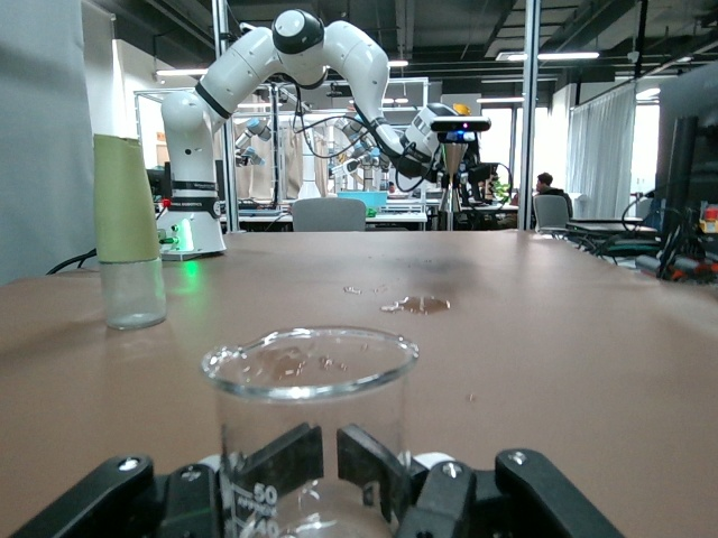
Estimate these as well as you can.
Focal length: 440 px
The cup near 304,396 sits 91 mm from the camera.
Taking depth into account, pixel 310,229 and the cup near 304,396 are 2547 mm apart.
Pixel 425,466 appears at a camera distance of 130 mm.
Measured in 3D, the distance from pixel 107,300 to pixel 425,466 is 520 mm.
